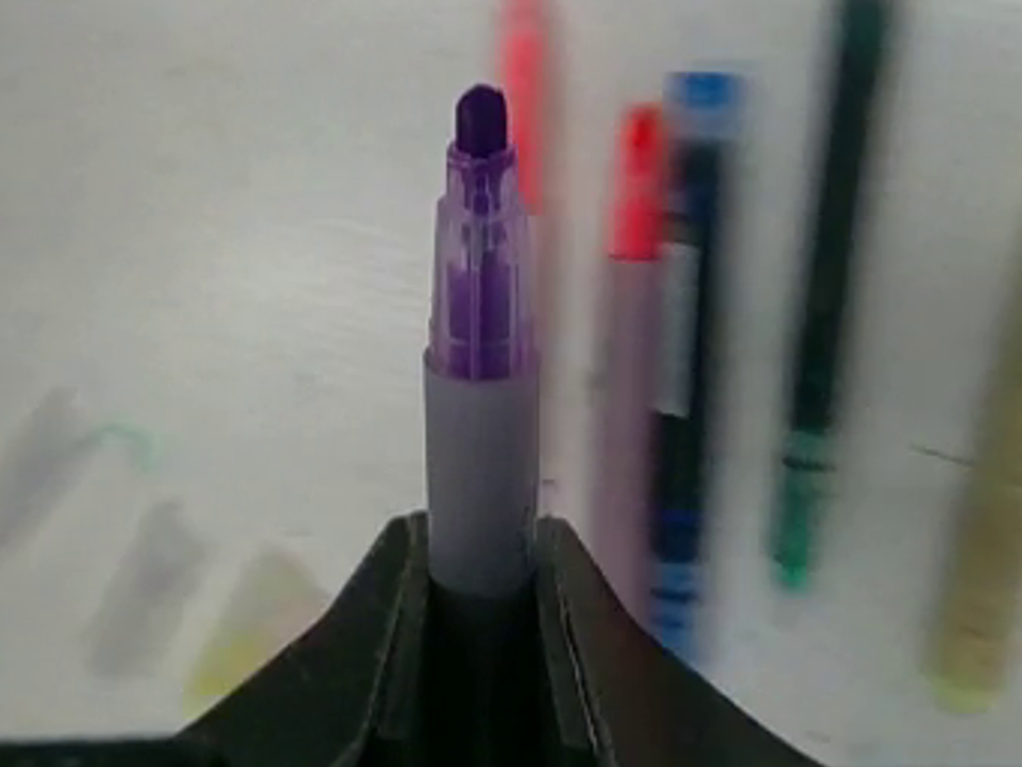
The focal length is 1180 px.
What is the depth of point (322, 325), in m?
0.23
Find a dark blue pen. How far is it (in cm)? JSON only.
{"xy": [699, 109], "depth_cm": 19.1}
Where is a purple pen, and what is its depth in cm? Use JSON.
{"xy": [481, 364], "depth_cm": 9.6}
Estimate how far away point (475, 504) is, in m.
0.11
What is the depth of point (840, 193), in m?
0.19
